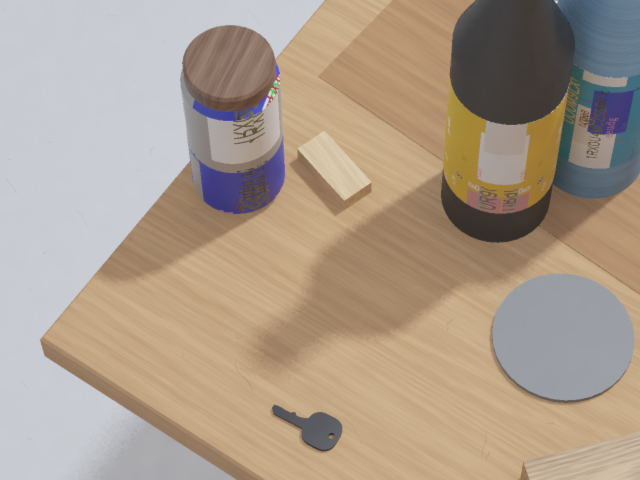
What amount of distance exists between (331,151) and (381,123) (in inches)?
1.94

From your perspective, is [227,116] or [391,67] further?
[391,67]

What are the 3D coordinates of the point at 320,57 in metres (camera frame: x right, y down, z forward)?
(0.000, -0.132, 1.515)

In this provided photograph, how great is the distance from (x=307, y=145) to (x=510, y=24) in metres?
0.256

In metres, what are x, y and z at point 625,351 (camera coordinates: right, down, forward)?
(0.203, 0.074, 1.391)

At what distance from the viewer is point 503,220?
141.0 cm

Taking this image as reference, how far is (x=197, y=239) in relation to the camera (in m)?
1.442

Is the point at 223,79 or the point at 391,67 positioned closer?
the point at 223,79

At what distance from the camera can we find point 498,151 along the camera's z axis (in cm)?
133.4

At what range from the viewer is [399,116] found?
1.488 metres

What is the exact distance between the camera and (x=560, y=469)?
4.352ft

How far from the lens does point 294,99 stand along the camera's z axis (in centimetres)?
149.7

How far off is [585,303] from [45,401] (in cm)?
108.3

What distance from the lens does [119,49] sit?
2.601m

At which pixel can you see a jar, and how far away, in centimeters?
(233, 118), 134.0 centimeters

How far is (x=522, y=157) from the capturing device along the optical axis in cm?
134.1

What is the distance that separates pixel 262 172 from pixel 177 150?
112.9cm

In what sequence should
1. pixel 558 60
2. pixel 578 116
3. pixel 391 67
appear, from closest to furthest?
pixel 558 60
pixel 578 116
pixel 391 67

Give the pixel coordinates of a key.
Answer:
(314, 428)
